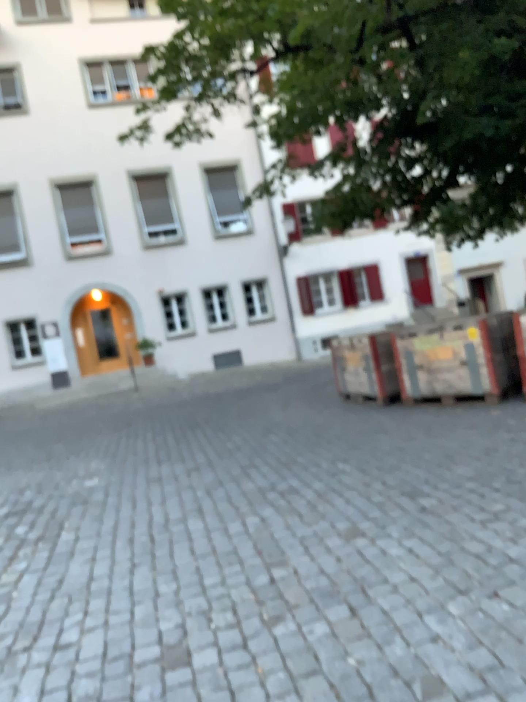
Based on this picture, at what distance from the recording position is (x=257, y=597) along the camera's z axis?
9.44 ft

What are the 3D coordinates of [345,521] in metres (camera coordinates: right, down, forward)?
(0.52, 1.11, 3.73)

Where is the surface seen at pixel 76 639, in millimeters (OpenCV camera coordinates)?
(-861, 1375, 2768)

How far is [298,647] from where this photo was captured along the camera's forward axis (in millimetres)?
2410

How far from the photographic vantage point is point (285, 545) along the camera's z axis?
3.48 m

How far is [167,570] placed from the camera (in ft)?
11.1

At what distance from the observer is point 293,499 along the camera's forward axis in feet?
14.3

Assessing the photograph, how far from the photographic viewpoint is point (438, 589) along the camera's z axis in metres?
2.69

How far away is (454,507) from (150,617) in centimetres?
193

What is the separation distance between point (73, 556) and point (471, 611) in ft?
8.26

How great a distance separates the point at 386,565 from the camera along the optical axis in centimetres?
302

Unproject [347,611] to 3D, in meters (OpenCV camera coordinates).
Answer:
(0.38, 1.18, 2.62)

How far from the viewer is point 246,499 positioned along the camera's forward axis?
453 centimetres

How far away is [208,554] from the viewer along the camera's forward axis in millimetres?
3539
